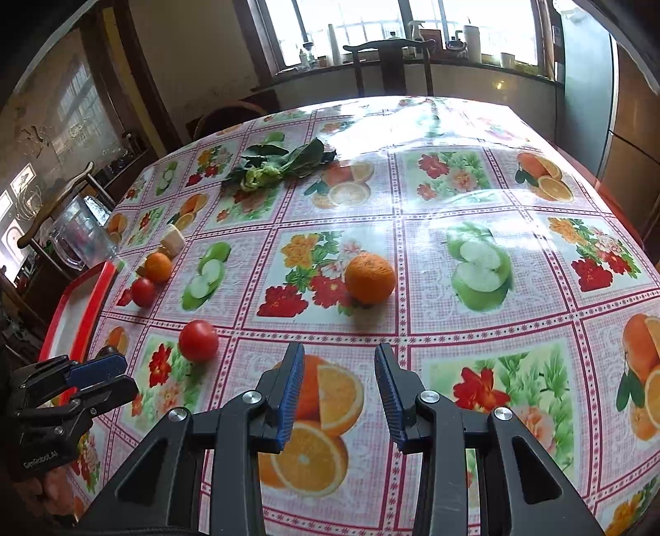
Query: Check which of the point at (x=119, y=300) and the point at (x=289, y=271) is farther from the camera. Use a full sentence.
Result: Between the point at (x=119, y=300) and the point at (x=289, y=271), the greater distance from the camera belongs to the point at (x=119, y=300).
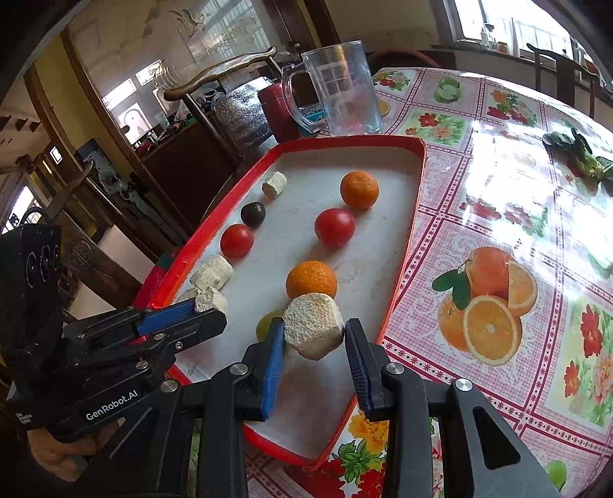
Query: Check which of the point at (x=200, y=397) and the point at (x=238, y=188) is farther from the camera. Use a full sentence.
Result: Between the point at (x=200, y=397) and the point at (x=238, y=188), the greater distance from the camera belongs to the point at (x=238, y=188).
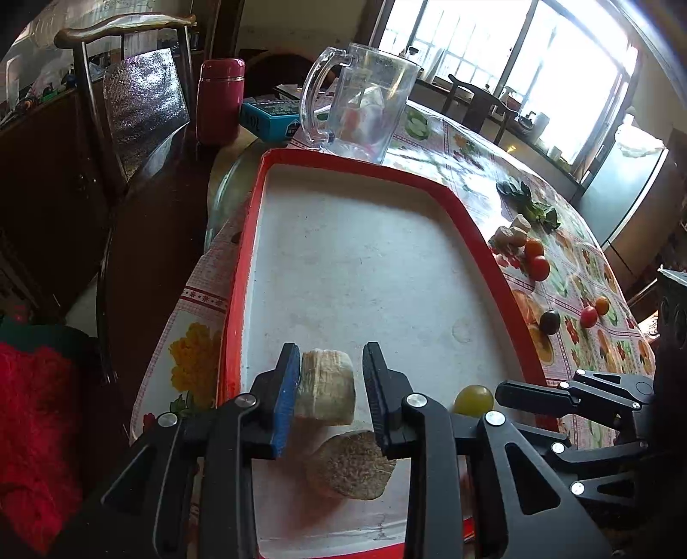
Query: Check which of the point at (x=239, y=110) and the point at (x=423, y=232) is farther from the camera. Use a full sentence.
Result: Between the point at (x=239, y=110) and the point at (x=423, y=232), the greater distance from the camera belongs to the point at (x=239, y=110).
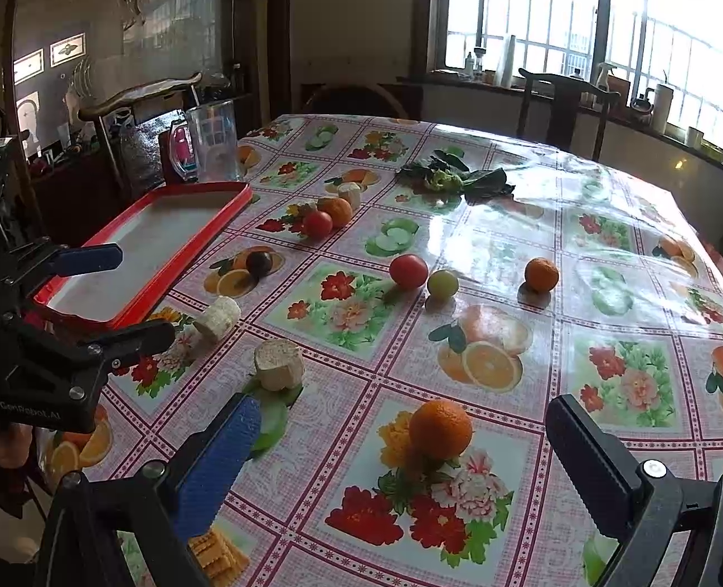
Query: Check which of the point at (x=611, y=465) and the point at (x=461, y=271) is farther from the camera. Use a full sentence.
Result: Between the point at (x=611, y=465) and the point at (x=461, y=271), the greater distance from the camera belongs to the point at (x=461, y=271).
